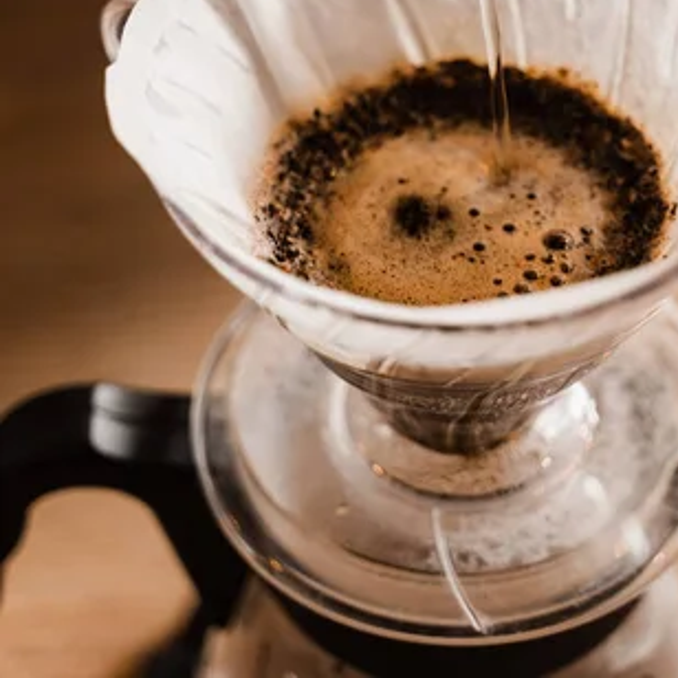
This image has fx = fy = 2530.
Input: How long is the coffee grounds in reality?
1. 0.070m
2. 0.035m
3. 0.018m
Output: 1.
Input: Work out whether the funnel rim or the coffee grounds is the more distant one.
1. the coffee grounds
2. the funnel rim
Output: 1.
